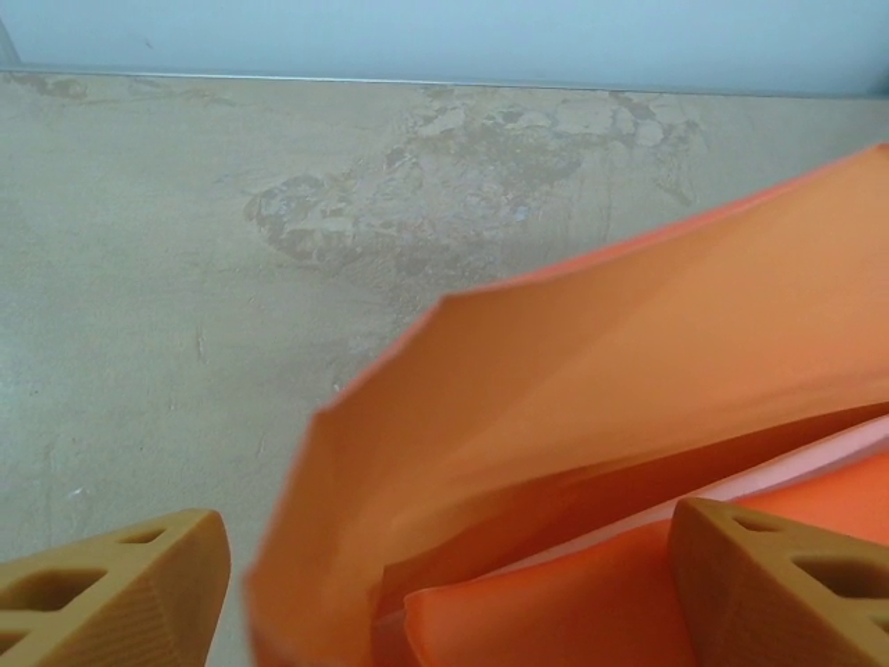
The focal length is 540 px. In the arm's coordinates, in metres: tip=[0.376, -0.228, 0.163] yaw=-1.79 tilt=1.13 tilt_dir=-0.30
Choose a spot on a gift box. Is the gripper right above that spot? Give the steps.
Gift box: pixel (806, 466)
Going straight down, the gripper lands at: (374, 650)
Gap right in the picture ≈ 0.073 m
Gap up in the picture ≈ 0.014 m
Picture right, in the arm's axes = (cos(yaw), sin(yaw)) = (cos(-1.79), sin(-1.79)) = (-0.217, -0.976)
Picture up, in the arm's axes = (-sin(yaw), cos(yaw)) = (0.976, -0.217)
Move = gap right · picture right + gap up · picture up = 0.073 · (-0.217, -0.976) + 0.014 · (0.976, -0.217) = (-0.002, -0.074) m
Target = tip + move = (0.376, -0.228) + (-0.002, -0.074) = (0.374, -0.302) m
Length of the move = √((-0.002)² + (-0.074)²) = 0.074 m
Lined up (within 0.02 m)? 0.074 ≥ 0.02, so no
